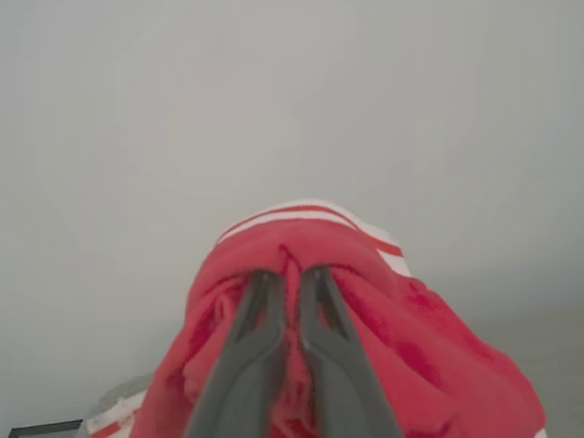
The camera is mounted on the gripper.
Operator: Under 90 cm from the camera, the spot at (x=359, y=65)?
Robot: Yes.
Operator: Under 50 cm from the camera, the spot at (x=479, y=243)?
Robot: No.
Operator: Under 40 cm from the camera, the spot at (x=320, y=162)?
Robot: No.
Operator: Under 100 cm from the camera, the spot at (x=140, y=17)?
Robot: Yes.
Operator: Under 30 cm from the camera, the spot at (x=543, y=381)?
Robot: No.
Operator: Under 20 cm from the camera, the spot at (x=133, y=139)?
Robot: No.
